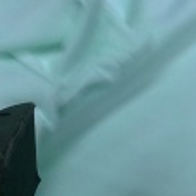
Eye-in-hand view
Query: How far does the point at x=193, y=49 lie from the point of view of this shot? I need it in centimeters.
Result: 19.1 cm
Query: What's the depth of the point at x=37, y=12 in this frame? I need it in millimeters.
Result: 202 mm
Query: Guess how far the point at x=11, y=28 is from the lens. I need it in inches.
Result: 7.7 in
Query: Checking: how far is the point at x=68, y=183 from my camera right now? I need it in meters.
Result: 0.149 m
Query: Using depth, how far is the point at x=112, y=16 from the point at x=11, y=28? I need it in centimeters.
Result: 5.3 cm
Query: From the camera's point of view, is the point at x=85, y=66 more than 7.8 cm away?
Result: yes
